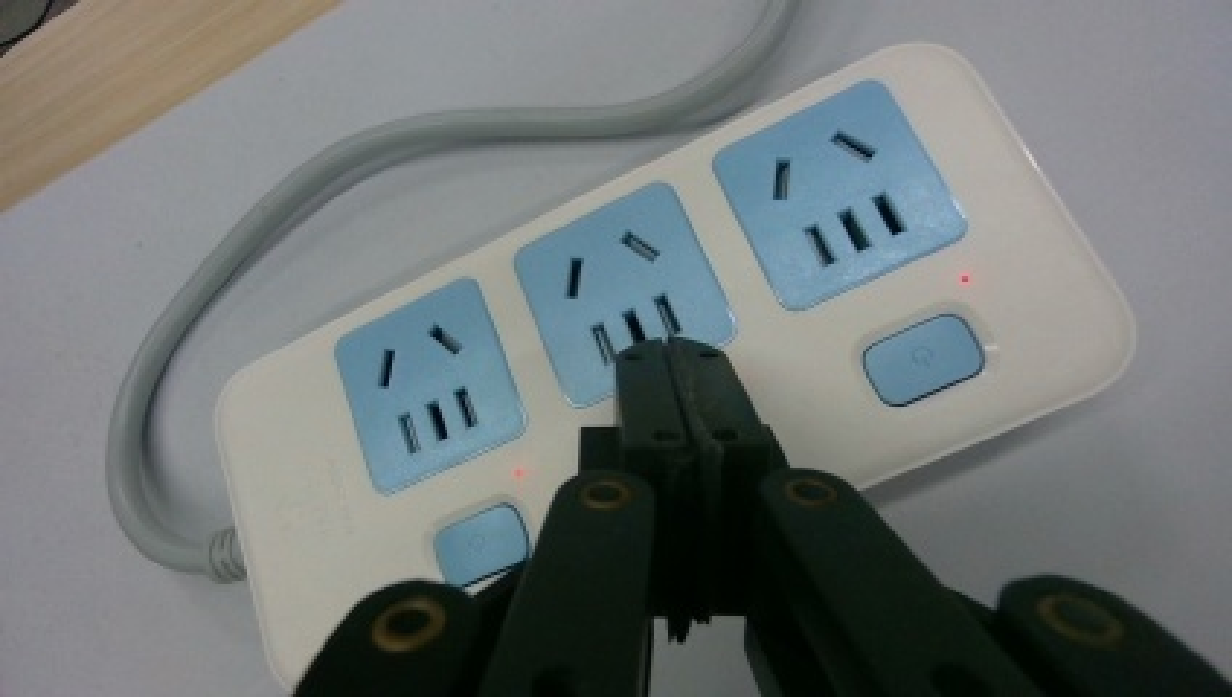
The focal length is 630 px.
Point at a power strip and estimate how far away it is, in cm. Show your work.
Location: (844, 239)
Edge pixels: (242, 542), (1054, 194)
Size in the image = √((1054 − 242)² + (542 − 194)²) = 883 px
Physical size ≈ 16.3 cm
Distance from the camera = focal length × physical size ÷ size in the image = 630 × 16.3 ÷ 883 = 11.6 cm
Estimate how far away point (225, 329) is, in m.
0.173
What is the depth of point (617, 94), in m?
0.159
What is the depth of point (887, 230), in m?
0.108
